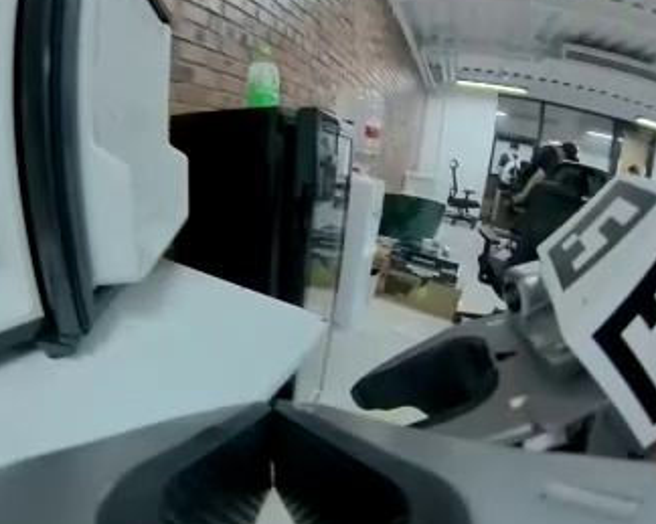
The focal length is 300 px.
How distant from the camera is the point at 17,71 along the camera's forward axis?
15.3 cm

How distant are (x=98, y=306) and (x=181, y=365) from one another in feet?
0.360

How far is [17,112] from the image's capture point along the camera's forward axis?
162 millimetres

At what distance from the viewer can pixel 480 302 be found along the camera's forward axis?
2.214 metres

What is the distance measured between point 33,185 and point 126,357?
0.196m

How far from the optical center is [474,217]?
17.121 ft

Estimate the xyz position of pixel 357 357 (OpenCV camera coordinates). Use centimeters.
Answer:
(15.7, 48.0, 154.0)

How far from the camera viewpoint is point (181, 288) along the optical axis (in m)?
0.430

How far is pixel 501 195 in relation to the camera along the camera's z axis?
16.278 ft

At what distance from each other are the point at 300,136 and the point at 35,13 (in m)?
0.493

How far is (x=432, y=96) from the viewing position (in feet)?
16.952

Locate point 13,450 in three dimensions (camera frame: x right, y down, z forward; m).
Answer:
(-0.231, 0.152, 0.136)

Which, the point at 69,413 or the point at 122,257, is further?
the point at 122,257

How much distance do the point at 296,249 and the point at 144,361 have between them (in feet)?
1.463

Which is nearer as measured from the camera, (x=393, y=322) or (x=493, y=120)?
(x=393, y=322)

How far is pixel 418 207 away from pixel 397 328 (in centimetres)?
131.7

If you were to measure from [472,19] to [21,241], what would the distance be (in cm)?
458.7

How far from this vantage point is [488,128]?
5.017m

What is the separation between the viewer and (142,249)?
31.2cm

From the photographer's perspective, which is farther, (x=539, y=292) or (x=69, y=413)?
(x=69, y=413)

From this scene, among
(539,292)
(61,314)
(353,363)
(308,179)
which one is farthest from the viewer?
(353,363)

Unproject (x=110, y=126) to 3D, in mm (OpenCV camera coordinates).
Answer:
(-245, -160, 277)

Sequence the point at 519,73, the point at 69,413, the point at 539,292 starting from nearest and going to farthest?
the point at 539,292 → the point at 69,413 → the point at 519,73
